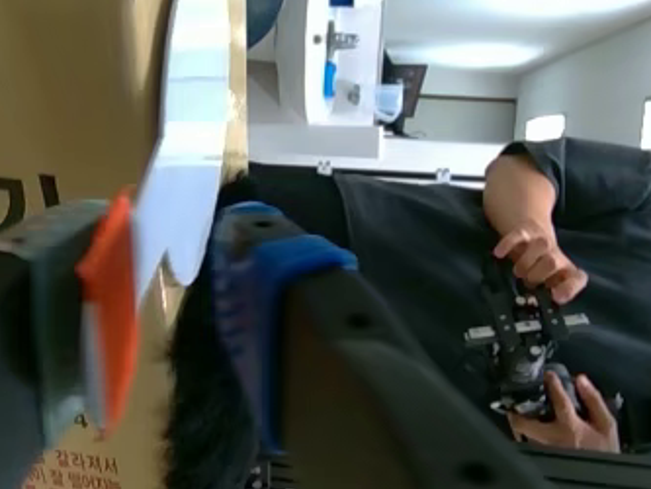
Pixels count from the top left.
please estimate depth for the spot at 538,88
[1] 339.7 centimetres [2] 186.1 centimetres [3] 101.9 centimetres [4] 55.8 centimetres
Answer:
1
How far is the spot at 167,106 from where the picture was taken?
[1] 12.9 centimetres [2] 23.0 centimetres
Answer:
1
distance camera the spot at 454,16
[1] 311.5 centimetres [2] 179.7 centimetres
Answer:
1
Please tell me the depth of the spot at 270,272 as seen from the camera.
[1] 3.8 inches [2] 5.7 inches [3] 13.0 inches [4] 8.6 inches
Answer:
1
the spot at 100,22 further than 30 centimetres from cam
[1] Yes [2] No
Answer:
2
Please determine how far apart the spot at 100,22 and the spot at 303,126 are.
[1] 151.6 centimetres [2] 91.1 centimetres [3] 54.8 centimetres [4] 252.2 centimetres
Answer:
4
